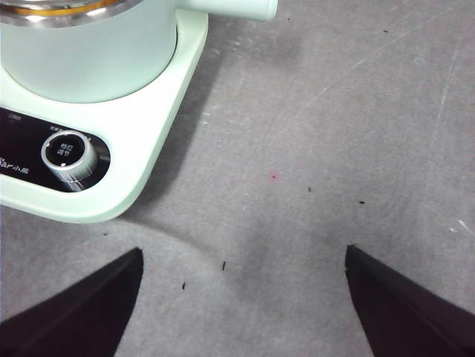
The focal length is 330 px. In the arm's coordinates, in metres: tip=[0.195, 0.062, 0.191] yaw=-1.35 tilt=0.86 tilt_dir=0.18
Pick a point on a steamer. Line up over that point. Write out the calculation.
Steamer: at (90, 60)
Going straight down, the gripper lands at: (233, 312)
Offset right in the picture ≈ -0.107 m
Offset up in the picture ≈ 0.152 m
Picture right, in the arm's axes = (cos(yaw), sin(yaw)) = (cos(-1.35), sin(-1.35)) = (0.219, -0.976)
Picture up, in the arm's axes = (-sin(yaw), cos(yaw)) = (0.976, 0.219)
Move = offset right * picture right + offset up * picture up = -0.107 * (0.219, -0.976) + 0.152 * (0.976, 0.219) = (0.125, 0.138) m
New position = tip + move = (0.195, 0.062) + (0.125, 0.138) = (0.320, 0.200) m
Distance to move = sqrt(0.125^2 + 0.138^2) = 0.186 m
Lined up already (within 0.02 m)? 0.186 >= 0.02, so no
